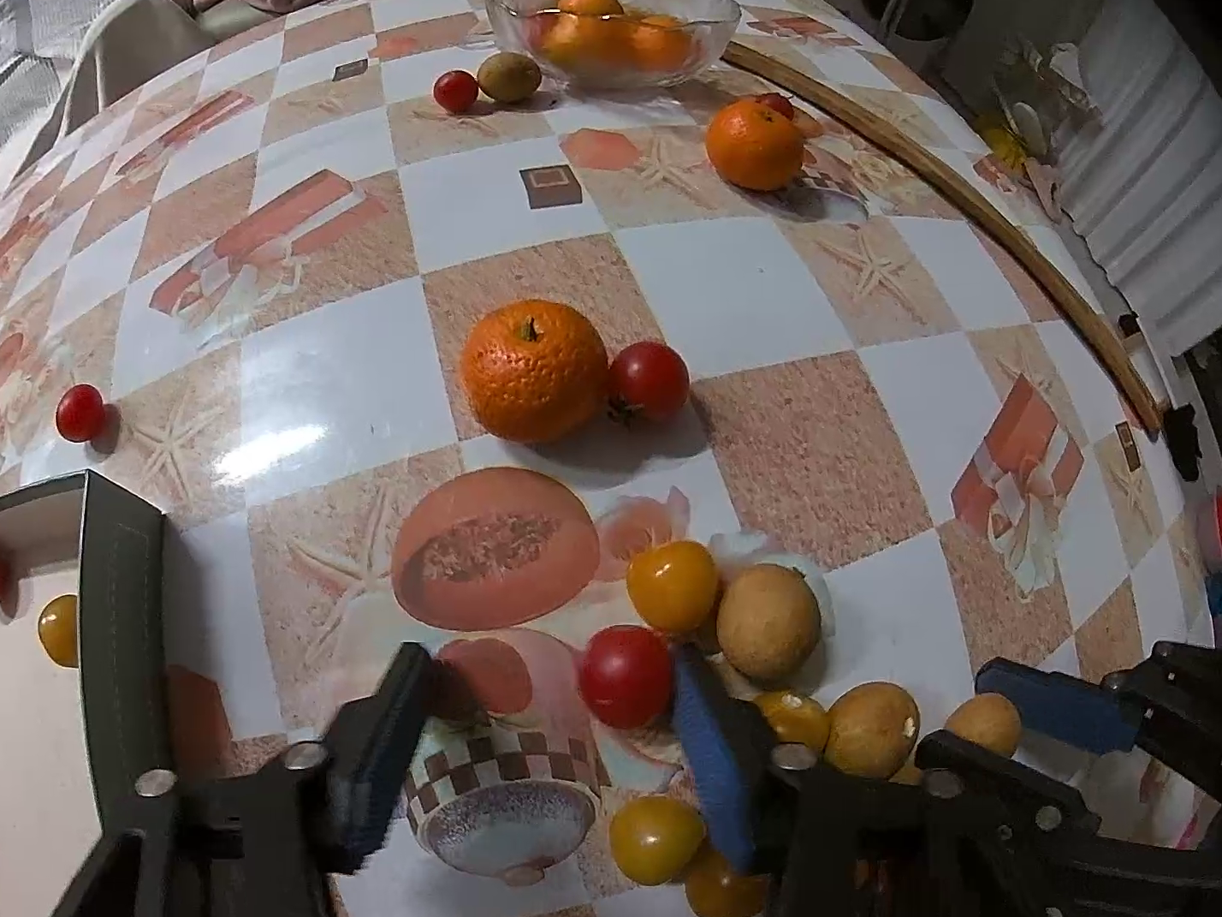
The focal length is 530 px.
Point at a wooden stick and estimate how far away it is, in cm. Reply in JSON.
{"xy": [855, 116], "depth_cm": 17.6}
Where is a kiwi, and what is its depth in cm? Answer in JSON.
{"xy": [769, 610], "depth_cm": 10.5}
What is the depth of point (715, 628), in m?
0.123
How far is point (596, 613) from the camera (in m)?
0.128
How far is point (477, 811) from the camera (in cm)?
11.5
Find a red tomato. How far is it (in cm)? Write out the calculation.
Position in the image: (627, 668)
Edges: (578, 676), (672, 676)
Span in the image = 672 - 578 = 94 px
Physical span ≈ 2.0 cm
Depth = focal length · physical span / span in the image = 530 · 2.0 / 94 = 11.3 cm
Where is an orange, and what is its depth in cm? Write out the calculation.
Position in the image: (532, 366)
Edges: (467, 395), (604, 345)
Span in the image = √((604 - 467)² + (395 - 345)²) = 146 px
Physical span ≈ 3.4 cm
Depth = focal length · physical span / span in the image = 530 · 3.4 / 146 = 12.3 cm
